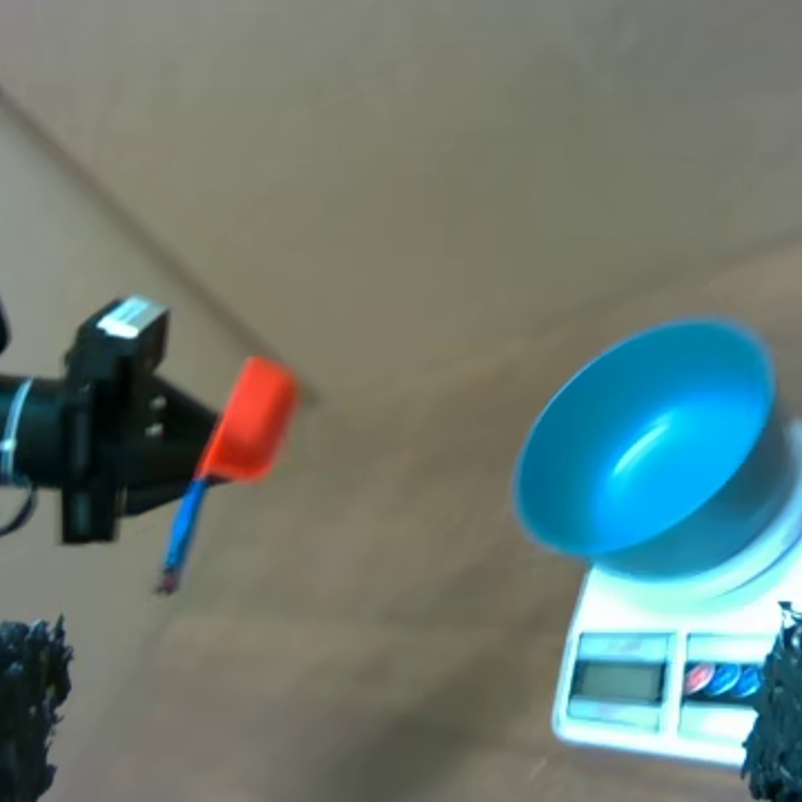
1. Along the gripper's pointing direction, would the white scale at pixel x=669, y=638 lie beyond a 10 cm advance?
Yes.
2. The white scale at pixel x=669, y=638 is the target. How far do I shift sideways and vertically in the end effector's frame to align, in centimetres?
right: 13.9 and down: 21.9
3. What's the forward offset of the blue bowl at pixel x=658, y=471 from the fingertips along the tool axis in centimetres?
33.4
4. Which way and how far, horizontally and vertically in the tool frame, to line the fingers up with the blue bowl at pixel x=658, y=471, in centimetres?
right: 15.3 and down: 16.6
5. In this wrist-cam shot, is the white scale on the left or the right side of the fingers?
right
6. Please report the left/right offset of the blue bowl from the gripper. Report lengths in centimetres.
right: 15.3
